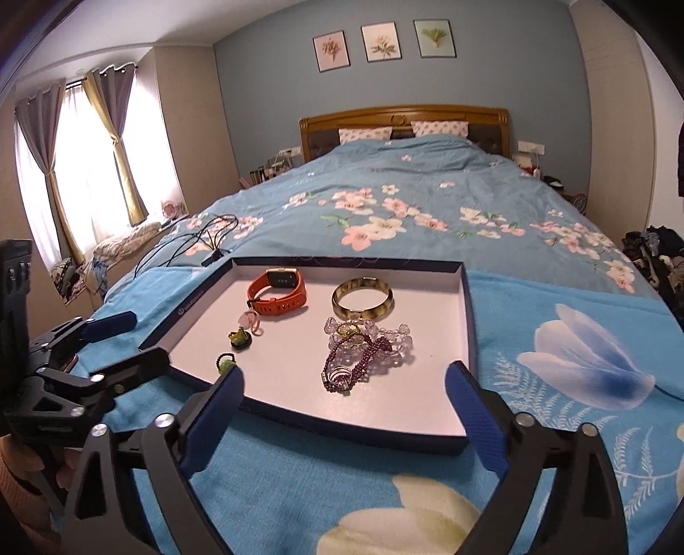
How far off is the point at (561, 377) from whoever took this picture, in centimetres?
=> Somewhere near 14.7cm.
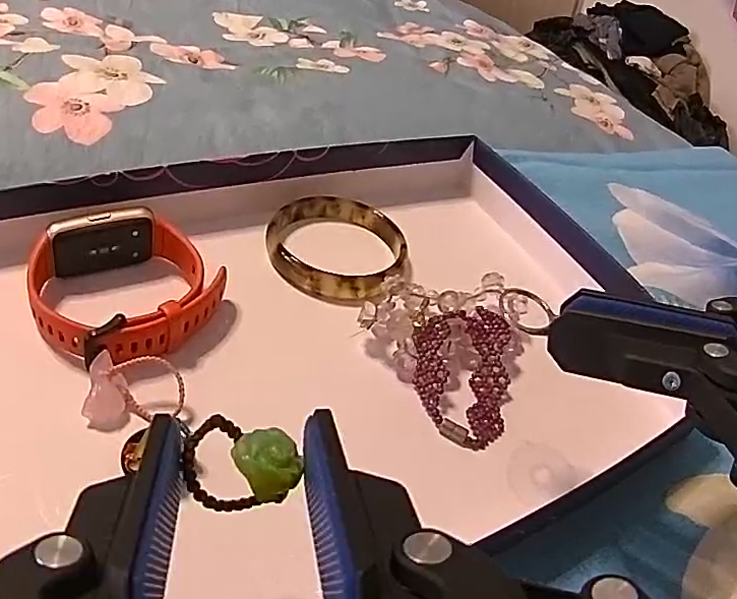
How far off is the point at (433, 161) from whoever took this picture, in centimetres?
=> Somewhere near 31.8cm.
